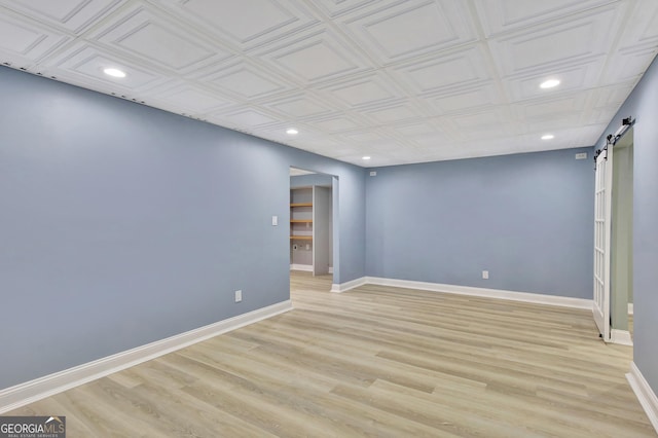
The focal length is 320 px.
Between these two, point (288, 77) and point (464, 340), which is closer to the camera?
point (288, 77)

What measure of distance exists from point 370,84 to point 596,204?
3.53 meters

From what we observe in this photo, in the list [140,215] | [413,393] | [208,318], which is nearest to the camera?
[413,393]

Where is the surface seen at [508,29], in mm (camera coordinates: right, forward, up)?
(1030, 1860, 1089)

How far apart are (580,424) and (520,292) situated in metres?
3.62

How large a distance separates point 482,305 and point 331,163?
11.1 feet

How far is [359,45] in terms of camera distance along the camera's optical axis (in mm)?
2047

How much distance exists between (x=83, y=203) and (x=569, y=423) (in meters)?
3.91

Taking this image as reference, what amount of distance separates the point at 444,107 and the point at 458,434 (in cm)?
271

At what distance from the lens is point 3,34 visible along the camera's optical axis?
1.92 metres

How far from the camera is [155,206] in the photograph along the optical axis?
125 inches

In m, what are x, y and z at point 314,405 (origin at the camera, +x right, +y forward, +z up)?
(-0.11, 2.31, -1.33)

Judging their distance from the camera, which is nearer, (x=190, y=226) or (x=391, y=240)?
(x=190, y=226)

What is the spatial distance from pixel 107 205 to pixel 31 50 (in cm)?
121

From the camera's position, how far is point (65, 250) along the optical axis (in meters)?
2.58

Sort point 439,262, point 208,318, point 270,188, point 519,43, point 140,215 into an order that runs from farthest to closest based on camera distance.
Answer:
point 439,262 > point 270,188 > point 208,318 > point 140,215 > point 519,43

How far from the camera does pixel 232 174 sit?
398cm

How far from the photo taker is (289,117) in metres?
3.49

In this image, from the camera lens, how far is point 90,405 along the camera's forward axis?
2307mm

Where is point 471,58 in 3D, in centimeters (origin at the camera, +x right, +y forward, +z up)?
(97, 220, 109)

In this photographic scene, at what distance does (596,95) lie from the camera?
2846 millimetres

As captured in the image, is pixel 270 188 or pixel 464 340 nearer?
pixel 464 340

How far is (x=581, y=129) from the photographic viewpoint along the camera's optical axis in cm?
392
